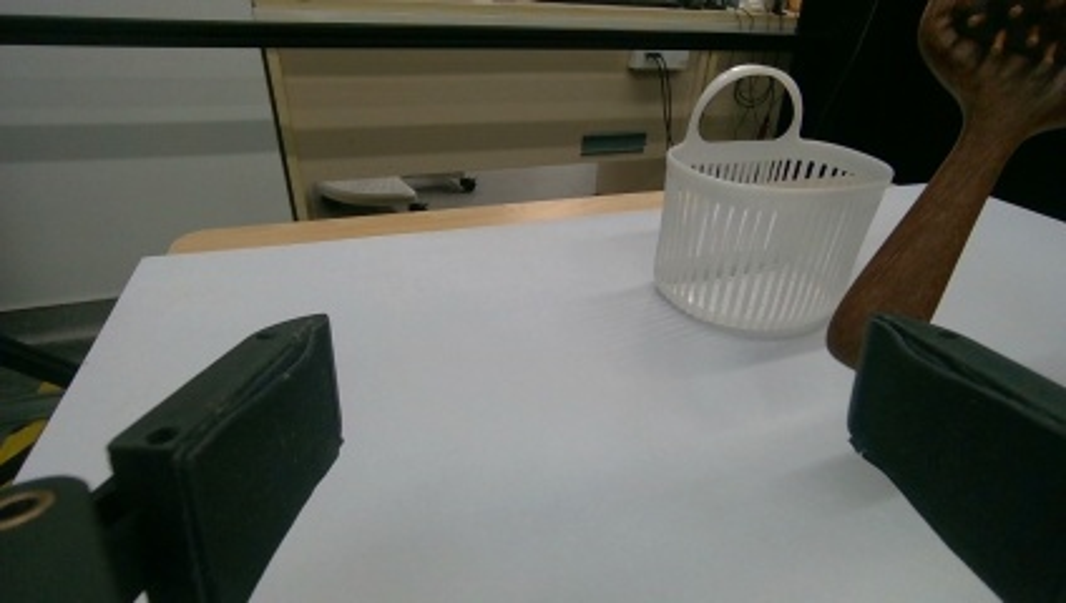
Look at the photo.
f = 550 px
- the basket_width (cm): 11.9
- depth at the brown wooden paddle hairbrush (cm): 18.7
